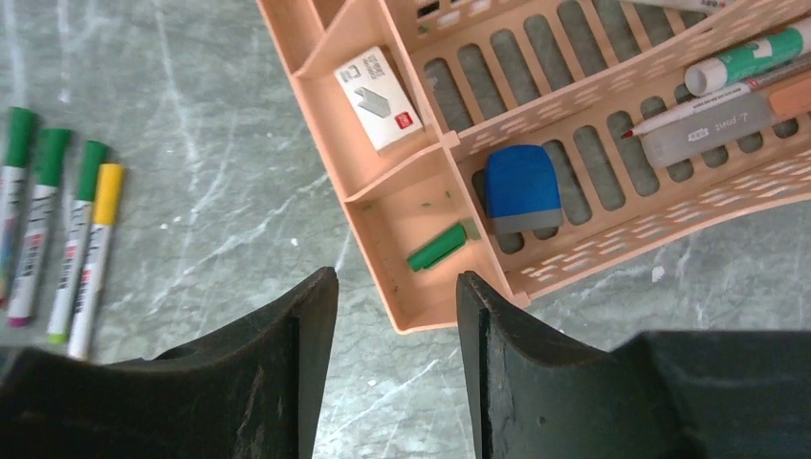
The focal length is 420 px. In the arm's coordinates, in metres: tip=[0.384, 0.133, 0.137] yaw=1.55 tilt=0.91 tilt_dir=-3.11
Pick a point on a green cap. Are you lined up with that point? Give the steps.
Green cap: at (94, 147)
Where the gripper would land if lowered straight down: (416, 263)
Error right in the image ~ -0.221 m
Error up in the image ~ 0.077 m
Image right, in the arm's axes = (cos(yaw), sin(yaw)) = (cos(1.55), sin(1.55)) = (0.021, 1.000)
Image up, in the arm's axes = (-sin(yaw), cos(yaw)) = (-1.000, 0.021)
Move = error right * image right + error up * image up = -0.221 * (0.021, 1.000) + 0.077 * (-1.000, 0.021) = (-0.082, -0.219) m
New position = tip + move = (0.384, 0.133) + (-0.082, -0.219) = (0.302, -0.086) m
Distance to move = sqrt((-0.082)**2 + (-0.219)**2) = 0.234 m
Lined up (within 0.02 m)? 0.234 >= 0.02, so no
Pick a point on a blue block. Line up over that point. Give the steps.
Blue block: at (522, 191)
Where the gripper would land if lowered straight down: (416, 263)
Error right in the image ~ 0.064 m
Error up in the image ~ 0.044 m
Image right, in the arm's axes = (cos(yaw), sin(yaw)) = (cos(1.55), sin(1.55)) = (0.021, 1.000)
Image up, in the arm's axes = (-sin(yaw), cos(yaw)) = (-1.000, 0.021)
Move = error right * image right + error up * image up = 0.064 * (0.021, 1.000) + 0.044 * (-1.000, 0.021) = (-0.043, 0.065) m
New position = tip + move = (0.384, 0.133) + (-0.043, 0.065) = (0.341, 0.198) m
Distance to move = sqrt((-0.043)**2 + 0.065**2) = 0.078 m
Lined up before moving (within 0.02 m)? 0.078 >= 0.02, so no
